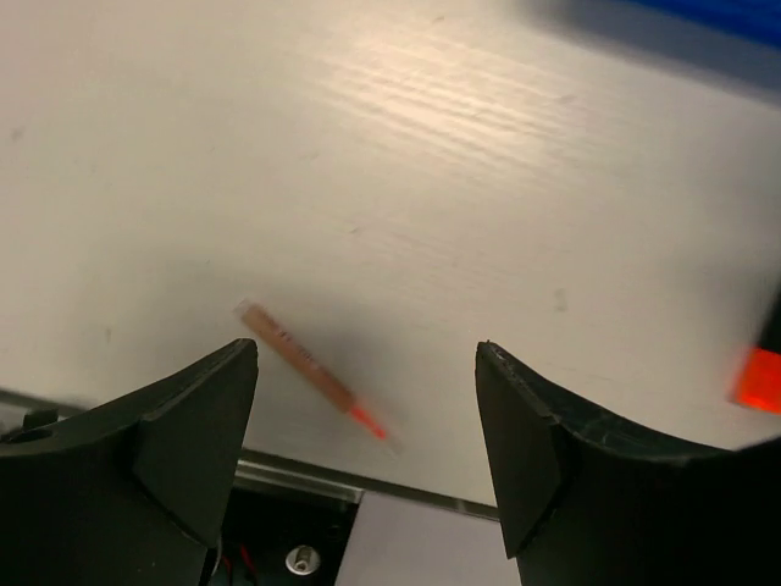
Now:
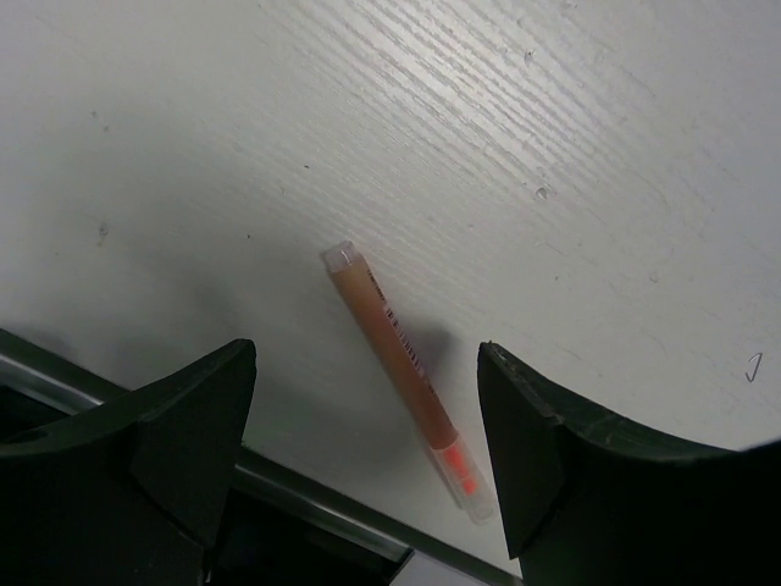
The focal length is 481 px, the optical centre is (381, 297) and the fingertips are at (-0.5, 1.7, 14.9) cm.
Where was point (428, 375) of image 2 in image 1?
[326, 365]
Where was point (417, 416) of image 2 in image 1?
[325, 394]
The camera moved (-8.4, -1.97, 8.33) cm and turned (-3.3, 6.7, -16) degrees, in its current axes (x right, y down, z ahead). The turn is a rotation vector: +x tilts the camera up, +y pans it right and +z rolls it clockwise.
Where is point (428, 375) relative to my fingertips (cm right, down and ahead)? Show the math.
Same point in image 1: (326, 365)
Lens distortion: small
With the camera's turn undone = (326, 365) rotated by (3.3, -6.7, 16) degrees = (256, 313)
Disparity in x = 256 − 428 = -172 px
Pixels from centre = 256 − 381 = -125 px
Depth = (focal length × move right − pixels from centre × move ahead) ÷ disparity = (481 × (-8.4) − (-125) × 8.33) ÷ (-172) = (-4040.4 − (-1041.25)) ÷ (-172) = -2999.15 ÷ (-172) = 17.4 cm
Right of the camera = (x − centre x) × depth ÷ focal length = (428 − 381) × 17.4 ÷ 481 = 1.7 cm
Down from the camera = (y − centre y) × depth ÷ focal length = (375 − 297) × 17.4 ÷ 481 = 2.8 cm
Offset = (right, down, depth) − fingertips = (1.7, 2.8, 17.4) − (-0.5, 1.7, 14.9) = (2.2, 1.1, 2.5) cm
Would the fingertips close on that exact spot? no
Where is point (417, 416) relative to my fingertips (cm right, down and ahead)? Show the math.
Same point in image 1: (325, 394)
Lens distortion: small
With the camera's turn undone = (325, 394) rotated by (3.3, -6.7, 16) degrees = (247, 340)
Disparity in x = 247 − 417 = -170 px
Pixels from centre = 247 − 381 = -134 px
Depth = (focal length × move right − pixels from centre × move ahead) ÷ disparity = (481 × (-8.4) − (-134) × 8.33) ÷ (-170) = (-4040.4 − (-1116.22)) ÷ (-170) = -2924.18 ÷ (-170) = 17.2 cm
Right of the camera = (x − centre x) × depth ÷ focal length = (417 − 381) × 17.2 ÷ 481 = 1.3 cm
Down from the camera = (y − centre y) × depth ÷ focal length = (416 − 297) × 17.2 ÷ 481 = 4.3 cm
Offset = (right, down, depth) − fingertips = (1.3, 4.3, 17.2) − (-0.5, 1.7, 14.9) = (1.8, 2.6, 2.3) cm
Would the fingertips close on that exact spot? no
